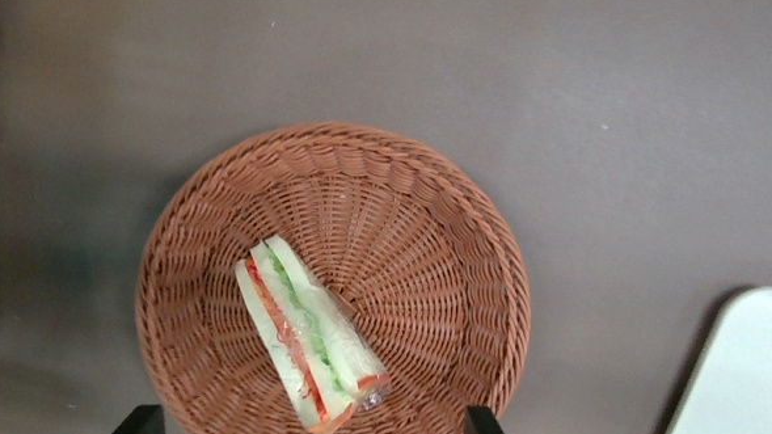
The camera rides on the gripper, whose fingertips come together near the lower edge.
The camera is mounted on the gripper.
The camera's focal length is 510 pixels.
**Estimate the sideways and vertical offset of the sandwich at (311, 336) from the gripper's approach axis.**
1.7 centimeters left, then 3.3 centimeters down.

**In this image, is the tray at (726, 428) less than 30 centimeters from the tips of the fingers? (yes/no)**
No.

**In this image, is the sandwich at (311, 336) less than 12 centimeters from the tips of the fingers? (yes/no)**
No.

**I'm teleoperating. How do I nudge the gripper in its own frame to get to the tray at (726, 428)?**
33.1 centimeters right, then 14.3 centimeters down, then 24.8 centimeters forward.

